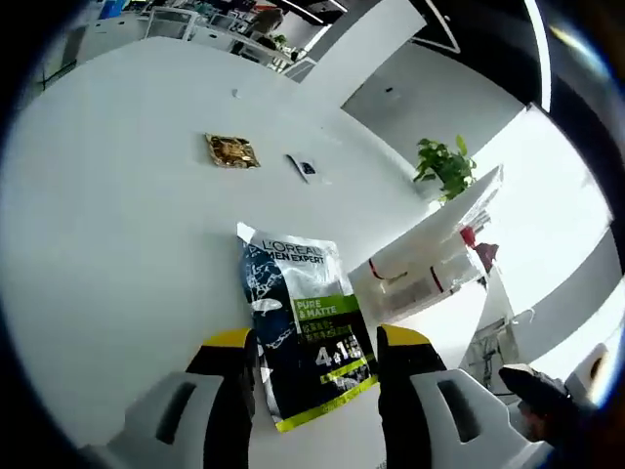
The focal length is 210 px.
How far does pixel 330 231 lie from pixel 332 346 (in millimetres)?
136

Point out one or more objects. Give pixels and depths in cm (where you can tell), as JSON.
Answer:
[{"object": "sachet", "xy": [308, 332], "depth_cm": 14.7}, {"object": "broad white worktop", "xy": [117, 224]}, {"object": "potted plant", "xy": [444, 165], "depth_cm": 74.1}]

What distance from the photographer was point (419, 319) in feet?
0.864

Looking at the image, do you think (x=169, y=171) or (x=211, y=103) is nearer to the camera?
(x=169, y=171)

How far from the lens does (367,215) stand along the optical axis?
0.341 meters

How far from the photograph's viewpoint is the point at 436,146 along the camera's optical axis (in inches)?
30.99

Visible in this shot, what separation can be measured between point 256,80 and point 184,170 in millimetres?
495

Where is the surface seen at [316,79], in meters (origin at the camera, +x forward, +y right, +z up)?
(2.129, 0.004, 1.997)

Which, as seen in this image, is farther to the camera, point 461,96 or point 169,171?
point 461,96

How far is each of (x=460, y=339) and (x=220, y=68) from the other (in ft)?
2.920

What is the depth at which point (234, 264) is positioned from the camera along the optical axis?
147 mm

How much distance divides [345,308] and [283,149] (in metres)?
0.245

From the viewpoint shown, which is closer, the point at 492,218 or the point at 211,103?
the point at 492,218

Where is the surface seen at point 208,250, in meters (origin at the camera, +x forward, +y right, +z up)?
(0.140, -0.081, -0.012)

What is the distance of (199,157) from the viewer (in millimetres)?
183

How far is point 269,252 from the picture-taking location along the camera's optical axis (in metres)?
0.170

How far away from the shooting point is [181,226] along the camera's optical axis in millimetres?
135

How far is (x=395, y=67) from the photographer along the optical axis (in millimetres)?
2453
